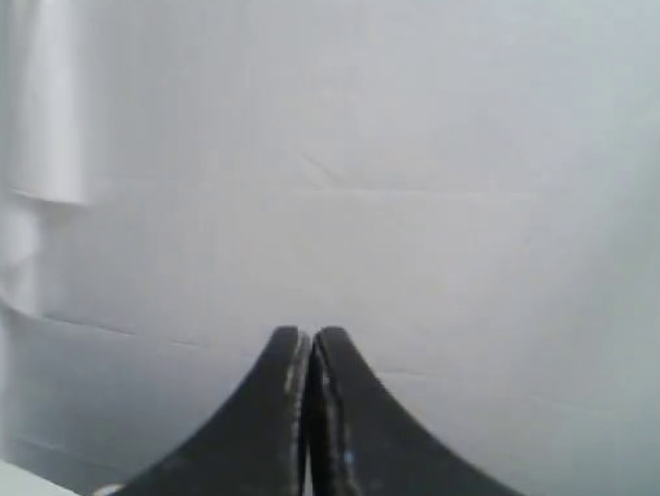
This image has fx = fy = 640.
Depth-wise, of the spot at pixel (498, 133) and the spot at pixel (437, 425), the nearer is the spot at pixel (498, 133).
Going straight from the spot at pixel (152, 438) to the spot at pixel (483, 338) covers 54.7 cm.
In camera coordinates, the spot at pixel (258, 286) has a depth of 89.4 cm.
The actual distance between the spot at pixel (619, 308) and the spot at pixel (258, 286) is close to 45.3 cm.
Seen from the camera, the spot at pixel (152, 438) lies at a depth of 101.8 cm.
